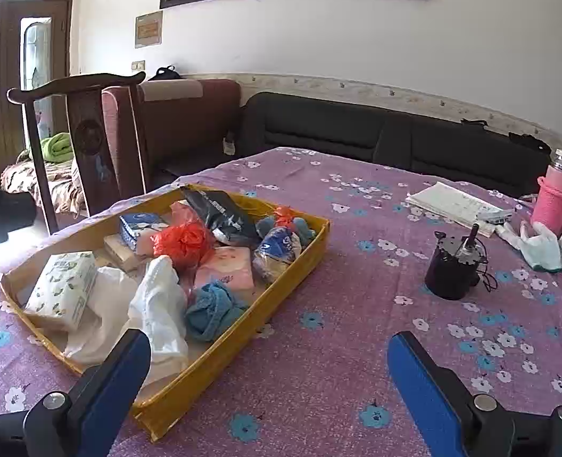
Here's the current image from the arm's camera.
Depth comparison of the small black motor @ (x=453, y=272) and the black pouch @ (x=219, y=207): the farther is the black pouch.
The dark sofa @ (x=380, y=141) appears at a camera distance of 157.6cm.
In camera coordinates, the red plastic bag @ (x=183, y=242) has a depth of 31.0cm.
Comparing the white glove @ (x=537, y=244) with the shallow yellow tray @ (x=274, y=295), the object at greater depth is the white glove.
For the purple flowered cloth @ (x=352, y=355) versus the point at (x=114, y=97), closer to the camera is the purple flowered cloth @ (x=352, y=355).
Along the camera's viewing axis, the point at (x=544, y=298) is 33.6cm out.
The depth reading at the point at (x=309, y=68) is 181.8cm.
